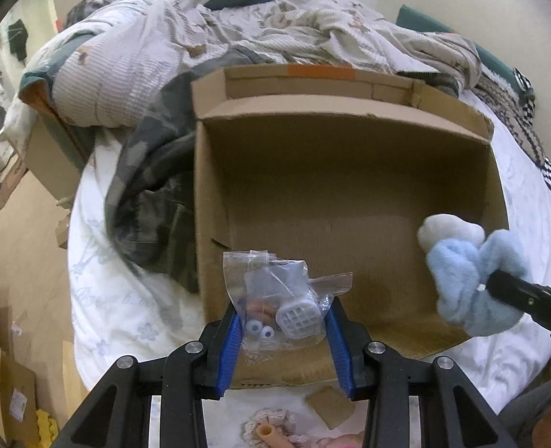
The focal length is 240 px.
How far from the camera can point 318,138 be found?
18.9cm

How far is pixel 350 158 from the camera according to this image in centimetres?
23.2

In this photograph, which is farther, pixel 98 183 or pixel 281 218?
pixel 98 183

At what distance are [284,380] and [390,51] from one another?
1.760 feet

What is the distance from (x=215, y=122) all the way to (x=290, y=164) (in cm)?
10.4

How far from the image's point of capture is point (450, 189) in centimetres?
24.5

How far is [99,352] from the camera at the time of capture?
0.618 ft

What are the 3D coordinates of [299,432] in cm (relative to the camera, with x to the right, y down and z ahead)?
(2.1, 20.2, 16.6)

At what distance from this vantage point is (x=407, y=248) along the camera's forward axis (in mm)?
245

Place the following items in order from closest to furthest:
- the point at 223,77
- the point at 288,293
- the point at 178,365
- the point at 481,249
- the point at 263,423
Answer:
the point at 178,365, the point at 288,293, the point at 481,249, the point at 263,423, the point at 223,77

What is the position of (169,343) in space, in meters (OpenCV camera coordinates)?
(-0.109, 0.118, 0.201)

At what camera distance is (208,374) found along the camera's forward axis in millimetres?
64

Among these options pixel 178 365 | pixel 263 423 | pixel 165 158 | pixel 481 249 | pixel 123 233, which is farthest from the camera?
pixel 165 158

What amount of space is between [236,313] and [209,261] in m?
0.06

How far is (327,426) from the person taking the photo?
6.53 inches

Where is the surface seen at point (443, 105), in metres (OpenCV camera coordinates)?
(0.223, -0.165, 0.235)

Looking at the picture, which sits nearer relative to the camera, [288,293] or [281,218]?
[288,293]

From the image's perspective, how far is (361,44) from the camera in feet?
1.09

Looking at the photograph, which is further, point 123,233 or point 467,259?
point 123,233

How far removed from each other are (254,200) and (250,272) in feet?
0.50

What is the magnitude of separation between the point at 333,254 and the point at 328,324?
0.15 meters

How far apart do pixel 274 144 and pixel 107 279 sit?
9.64 inches

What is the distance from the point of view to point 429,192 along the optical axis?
0.26 metres
